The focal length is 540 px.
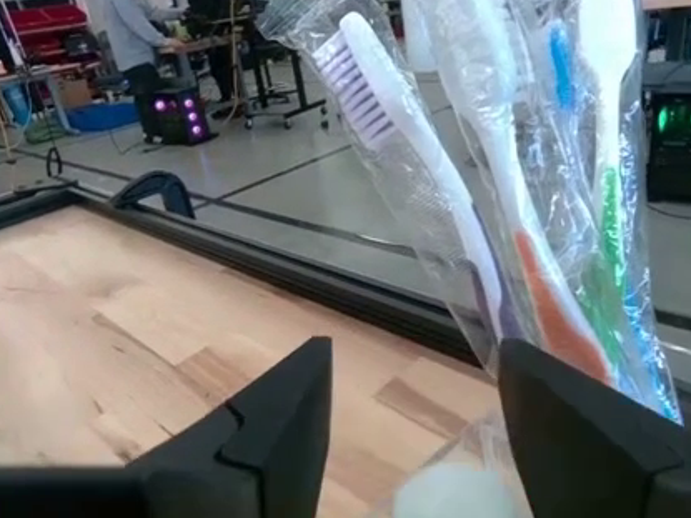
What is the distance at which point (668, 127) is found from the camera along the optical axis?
2.35 meters

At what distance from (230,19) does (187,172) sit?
1.60 meters

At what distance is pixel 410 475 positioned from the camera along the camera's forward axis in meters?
0.22

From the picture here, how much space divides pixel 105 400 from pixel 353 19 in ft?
0.85

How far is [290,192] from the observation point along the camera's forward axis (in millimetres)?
3283

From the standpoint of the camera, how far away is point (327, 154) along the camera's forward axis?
3929 mm

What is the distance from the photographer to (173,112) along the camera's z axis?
184.97 inches

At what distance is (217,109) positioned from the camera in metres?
5.20

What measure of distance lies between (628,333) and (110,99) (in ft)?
20.65

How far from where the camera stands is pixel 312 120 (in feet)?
16.35

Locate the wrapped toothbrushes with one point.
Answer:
(531, 182)

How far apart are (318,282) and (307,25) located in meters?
0.24

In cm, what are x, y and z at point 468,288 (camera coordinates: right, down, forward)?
(3.0, 0.7, 13.1)

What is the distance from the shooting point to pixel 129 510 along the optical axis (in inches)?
1.42

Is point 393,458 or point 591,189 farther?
point 393,458

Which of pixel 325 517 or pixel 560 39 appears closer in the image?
pixel 560 39

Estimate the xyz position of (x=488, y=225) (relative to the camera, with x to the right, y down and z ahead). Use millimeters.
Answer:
(33, -8, 124)

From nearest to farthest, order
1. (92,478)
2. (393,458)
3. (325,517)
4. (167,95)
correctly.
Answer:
1. (92,478)
2. (325,517)
3. (393,458)
4. (167,95)
